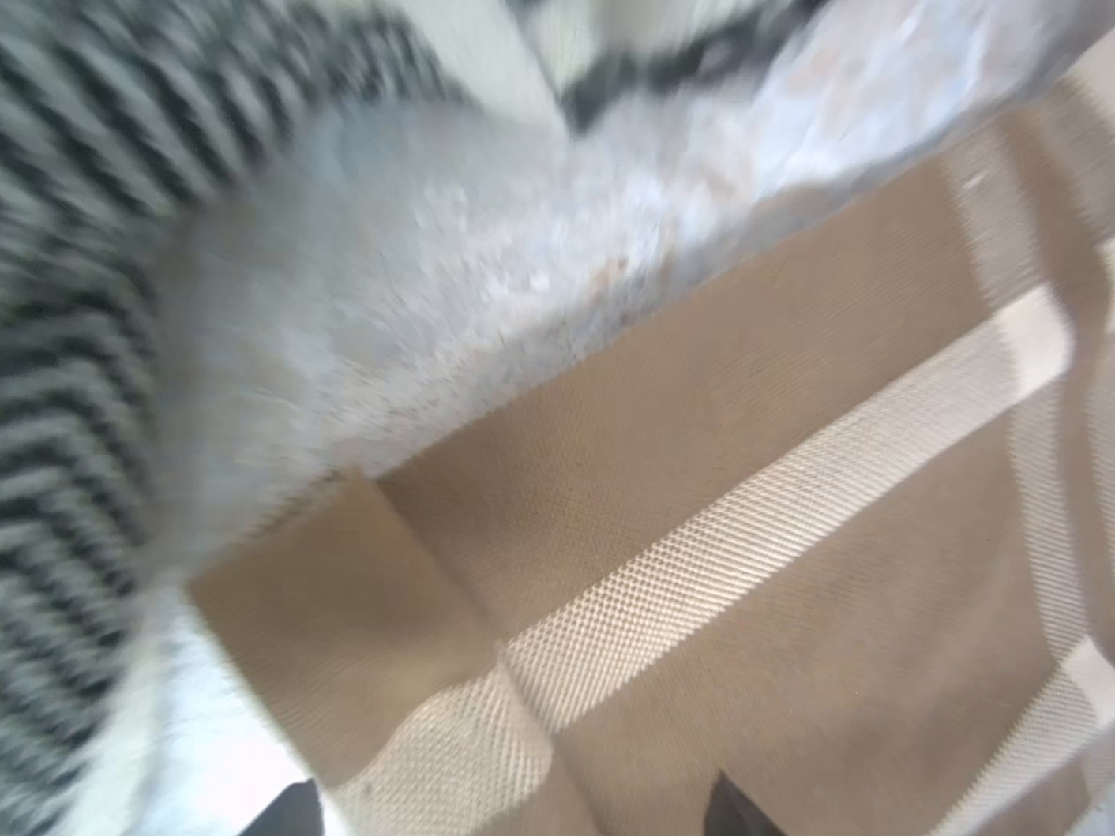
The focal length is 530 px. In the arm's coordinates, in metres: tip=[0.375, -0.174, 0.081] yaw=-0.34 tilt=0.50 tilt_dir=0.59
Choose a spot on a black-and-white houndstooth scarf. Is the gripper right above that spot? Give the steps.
Black-and-white houndstooth scarf: at (6, 143)
Spot straight below the gripper: (463, 682)
Gap right in the image ≈ -0.074 m
Gap up in the image ≈ 0.101 m
Image right, in the arm's axes = (cos(yaw), sin(yaw)) = (cos(-0.34), sin(-0.34)) = (0.943, -0.333)
Image up, in the arm's axes = (-sin(yaw), cos(yaw)) = (0.333, 0.943)
Move = gap right * image right + gap up * image up = -0.074 * (0.943, -0.333) + 0.101 * (0.333, 0.943) = (-0.036, 0.120) m
Goal = tip + move = (0.375, -0.174) + (-0.036, 0.120) = (0.339, -0.054) m
Distance to move = sqrt((-0.036)^2 + 0.120^2) = 0.125 m
Lined up (within 0.02 m)? 0.125 >= 0.02, so no
